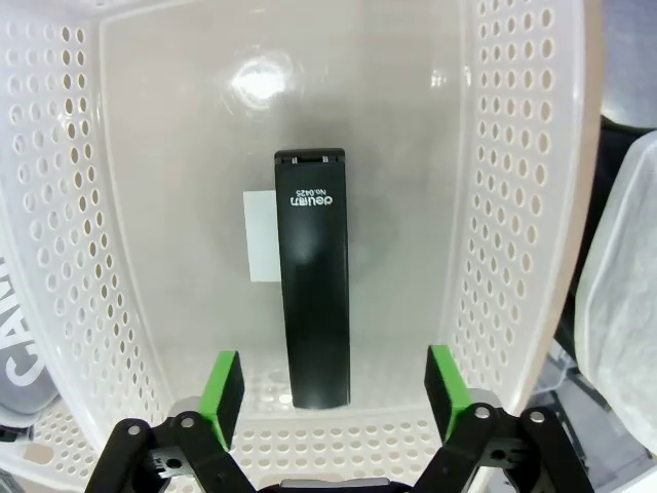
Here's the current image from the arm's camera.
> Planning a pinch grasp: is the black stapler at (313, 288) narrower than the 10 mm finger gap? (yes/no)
no
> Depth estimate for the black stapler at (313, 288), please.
It's about 151 mm away.
